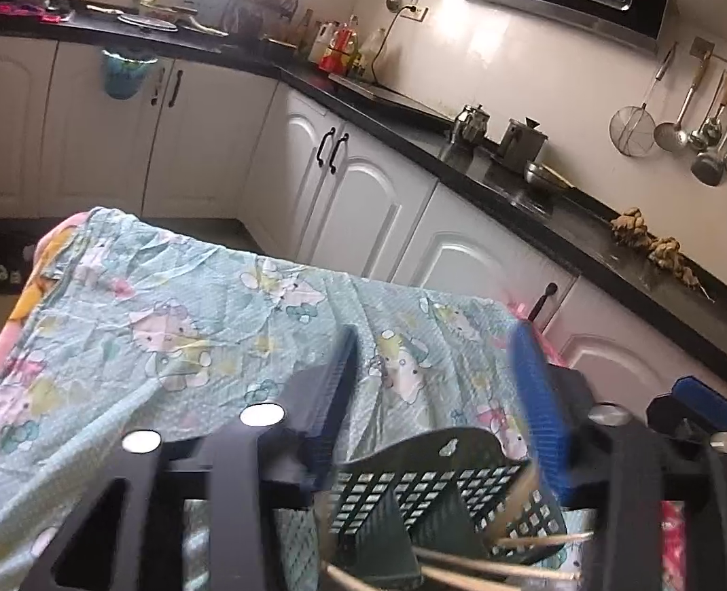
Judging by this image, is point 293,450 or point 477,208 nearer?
point 293,450

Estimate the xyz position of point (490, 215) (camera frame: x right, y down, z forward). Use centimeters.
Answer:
(26.1, -16.4, 82.4)

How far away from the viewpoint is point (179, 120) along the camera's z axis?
4.035ft

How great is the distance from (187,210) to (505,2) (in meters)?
1.437

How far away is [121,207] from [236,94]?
575 mm

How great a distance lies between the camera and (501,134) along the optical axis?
1349 millimetres

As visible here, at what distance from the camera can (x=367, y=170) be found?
109.3 centimetres

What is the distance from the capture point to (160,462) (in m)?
0.075

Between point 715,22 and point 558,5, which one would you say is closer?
point 715,22

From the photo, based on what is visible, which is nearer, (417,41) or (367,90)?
(367,90)

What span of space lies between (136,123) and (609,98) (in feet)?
5.036

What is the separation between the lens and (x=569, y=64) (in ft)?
3.674

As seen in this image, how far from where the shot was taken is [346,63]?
160.4 centimetres

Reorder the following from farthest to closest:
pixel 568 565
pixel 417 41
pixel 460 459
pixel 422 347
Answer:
1. pixel 417 41
2. pixel 422 347
3. pixel 568 565
4. pixel 460 459

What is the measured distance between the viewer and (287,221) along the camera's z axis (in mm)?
1408

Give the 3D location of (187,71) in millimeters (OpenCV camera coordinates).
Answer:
(-602, -689, 1134)

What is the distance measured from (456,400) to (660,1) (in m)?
1.206

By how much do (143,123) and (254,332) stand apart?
3.532 ft

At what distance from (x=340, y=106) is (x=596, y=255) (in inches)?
32.08

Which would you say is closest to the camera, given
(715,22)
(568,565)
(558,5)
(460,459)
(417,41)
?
(460,459)

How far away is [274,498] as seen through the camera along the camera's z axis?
0.248 feet

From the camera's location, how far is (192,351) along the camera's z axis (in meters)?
0.421

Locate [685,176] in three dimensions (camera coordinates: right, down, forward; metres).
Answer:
(0.928, -0.324, 0.919)
